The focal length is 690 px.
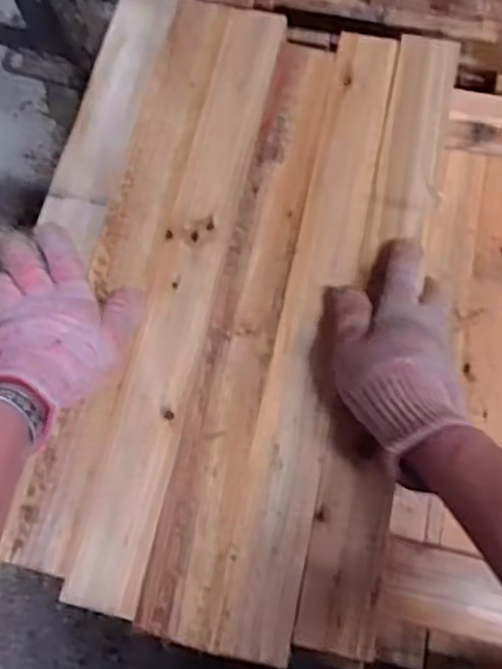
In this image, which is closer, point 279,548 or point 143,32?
point 279,548

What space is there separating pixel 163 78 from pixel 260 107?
3.60 inches

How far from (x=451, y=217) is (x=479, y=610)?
1.051 feet

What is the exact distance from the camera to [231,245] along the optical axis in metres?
0.554

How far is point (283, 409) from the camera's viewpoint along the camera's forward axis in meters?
0.513

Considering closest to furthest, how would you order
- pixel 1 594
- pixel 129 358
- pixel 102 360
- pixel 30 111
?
1. pixel 102 360
2. pixel 129 358
3. pixel 1 594
4. pixel 30 111

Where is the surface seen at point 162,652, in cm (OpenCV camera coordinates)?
(-8.6, 30.9, 69.8)

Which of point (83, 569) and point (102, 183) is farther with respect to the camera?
point (102, 183)

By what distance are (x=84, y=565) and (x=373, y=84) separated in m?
0.449

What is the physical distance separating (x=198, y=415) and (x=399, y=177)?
255mm

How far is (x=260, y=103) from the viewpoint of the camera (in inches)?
23.40

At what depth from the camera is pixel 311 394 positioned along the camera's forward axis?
51.6 centimetres

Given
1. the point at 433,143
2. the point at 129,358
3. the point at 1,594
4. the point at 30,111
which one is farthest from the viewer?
the point at 30,111

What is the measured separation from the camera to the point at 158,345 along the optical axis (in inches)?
20.72

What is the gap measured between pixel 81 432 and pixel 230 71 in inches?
13.26

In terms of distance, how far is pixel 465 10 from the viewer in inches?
23.56

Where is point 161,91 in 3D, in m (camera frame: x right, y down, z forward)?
(-0.079, -0.213, 0.597)

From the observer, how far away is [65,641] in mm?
700

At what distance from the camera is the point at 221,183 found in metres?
0.569

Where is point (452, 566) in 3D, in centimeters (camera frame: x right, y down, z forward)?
(14.6, 16.8, 51.6)

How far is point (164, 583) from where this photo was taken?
0.480 meters

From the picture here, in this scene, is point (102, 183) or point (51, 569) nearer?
point (51, 569)

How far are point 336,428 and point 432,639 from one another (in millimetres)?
177
